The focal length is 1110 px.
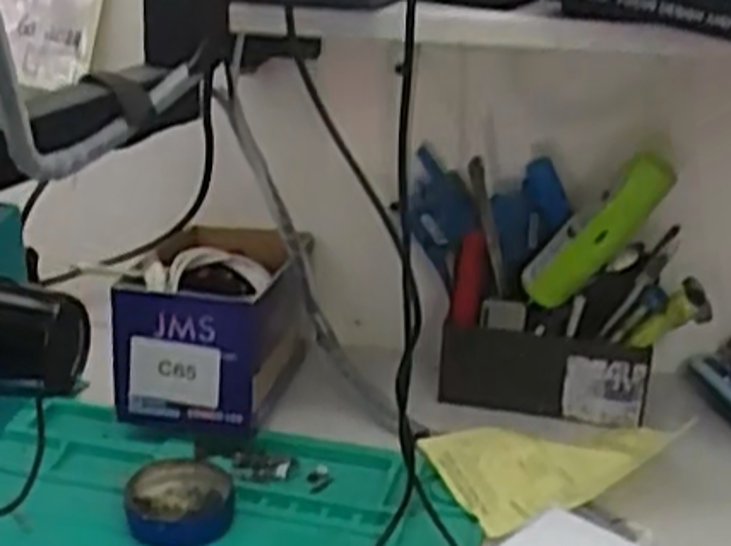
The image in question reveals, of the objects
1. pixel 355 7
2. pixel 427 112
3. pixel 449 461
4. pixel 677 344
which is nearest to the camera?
pixel 355 7

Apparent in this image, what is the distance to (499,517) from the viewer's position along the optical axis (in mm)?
654

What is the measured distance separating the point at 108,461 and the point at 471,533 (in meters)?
0.234

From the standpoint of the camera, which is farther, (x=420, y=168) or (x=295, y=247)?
(x=420, y=168)

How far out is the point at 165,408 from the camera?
2.355 feet

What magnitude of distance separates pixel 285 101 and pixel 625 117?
23.9 centimetres

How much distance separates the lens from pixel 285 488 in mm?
668

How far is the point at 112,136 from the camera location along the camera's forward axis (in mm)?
561

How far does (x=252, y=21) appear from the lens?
62.6cm

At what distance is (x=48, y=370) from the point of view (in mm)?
475

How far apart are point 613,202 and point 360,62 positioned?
0.578ft

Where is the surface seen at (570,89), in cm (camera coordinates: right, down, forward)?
(12.8, -11.4, 70.9)

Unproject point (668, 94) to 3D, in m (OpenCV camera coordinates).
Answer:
(0.191, -0.112, 0.720)

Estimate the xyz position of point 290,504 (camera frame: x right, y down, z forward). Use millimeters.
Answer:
(-44, 137, 653)

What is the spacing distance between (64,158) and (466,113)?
12.12 inches

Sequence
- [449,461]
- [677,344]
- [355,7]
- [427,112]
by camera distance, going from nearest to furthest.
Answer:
[355,7], [449,461], [427,112], [677,344]

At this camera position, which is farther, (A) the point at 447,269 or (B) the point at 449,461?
(A) the point at 447,269

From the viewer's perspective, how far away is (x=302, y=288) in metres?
0.774

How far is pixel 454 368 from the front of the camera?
779 millimetres

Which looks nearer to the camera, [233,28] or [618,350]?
[233,28]

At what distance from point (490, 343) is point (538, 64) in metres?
0.208

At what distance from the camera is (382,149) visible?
0.803m

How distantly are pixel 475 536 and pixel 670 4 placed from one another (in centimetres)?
30.8
